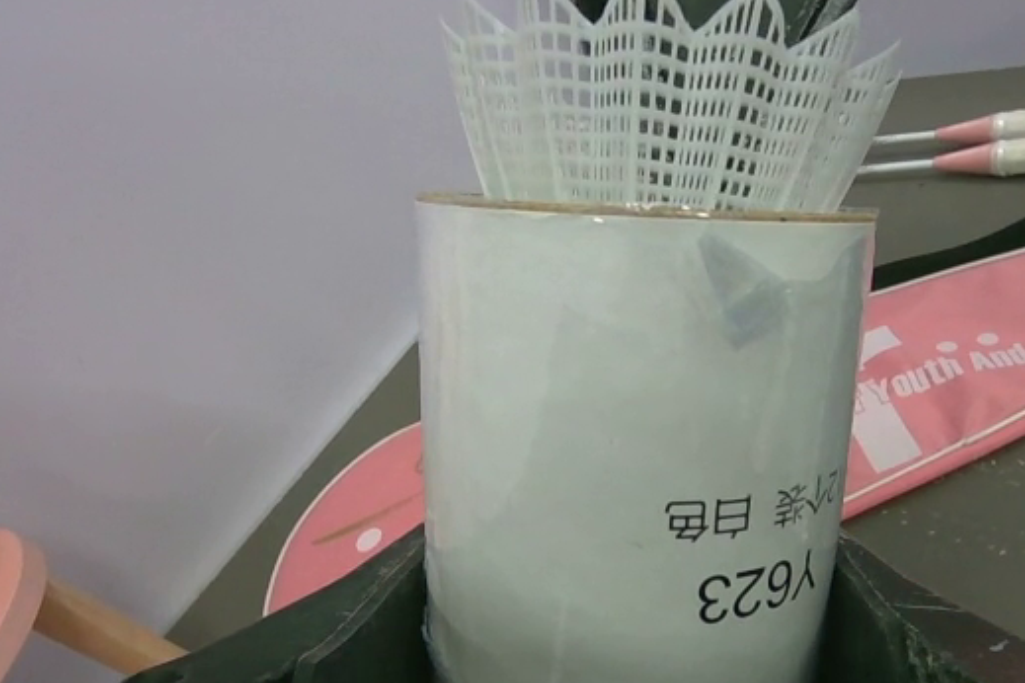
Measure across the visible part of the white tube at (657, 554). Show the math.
Real size ≈ 5.3 cm
Opposite edges: (429, 554), (832, 554)
Size in pixels = 832 − 429 = 403 px
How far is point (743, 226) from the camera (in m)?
0.074
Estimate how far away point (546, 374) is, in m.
0.079
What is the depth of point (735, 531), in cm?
8.6
